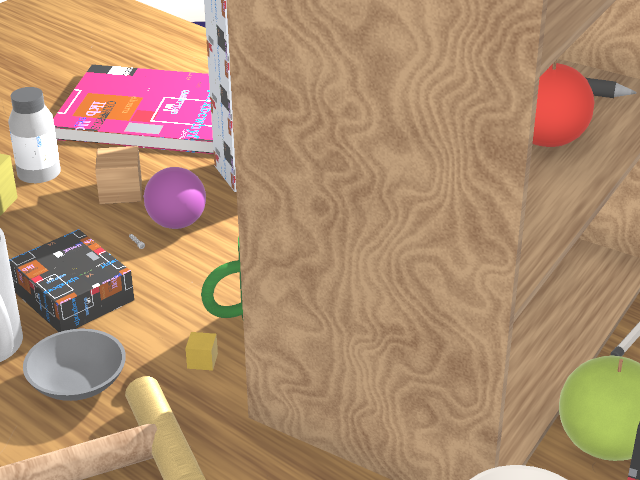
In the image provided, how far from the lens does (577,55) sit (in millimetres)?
1035

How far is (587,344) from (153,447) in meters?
0.358

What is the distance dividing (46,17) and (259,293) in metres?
0.784

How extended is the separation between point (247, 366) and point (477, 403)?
0.620 ft

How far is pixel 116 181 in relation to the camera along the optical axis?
117.6cm

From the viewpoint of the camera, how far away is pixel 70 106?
1.315m

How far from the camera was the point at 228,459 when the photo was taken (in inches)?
35.92

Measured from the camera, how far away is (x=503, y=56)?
66.9cm

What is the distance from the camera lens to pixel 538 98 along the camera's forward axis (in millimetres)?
893

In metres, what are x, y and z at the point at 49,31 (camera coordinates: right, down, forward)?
(-0.323, -0.249, 1.496)

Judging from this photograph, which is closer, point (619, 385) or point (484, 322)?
point (484, 322)

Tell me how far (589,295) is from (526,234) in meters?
0.245

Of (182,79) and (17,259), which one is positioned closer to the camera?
(17,259)

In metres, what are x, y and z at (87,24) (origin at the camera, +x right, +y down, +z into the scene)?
(-0.281, -0.260, 1.512)

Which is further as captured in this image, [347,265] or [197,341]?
[197,341]

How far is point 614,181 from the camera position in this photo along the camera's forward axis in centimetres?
89.0

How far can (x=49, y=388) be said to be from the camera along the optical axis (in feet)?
3.179

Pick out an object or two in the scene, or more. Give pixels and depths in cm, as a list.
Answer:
- block [118, 175]: 117.2 cm
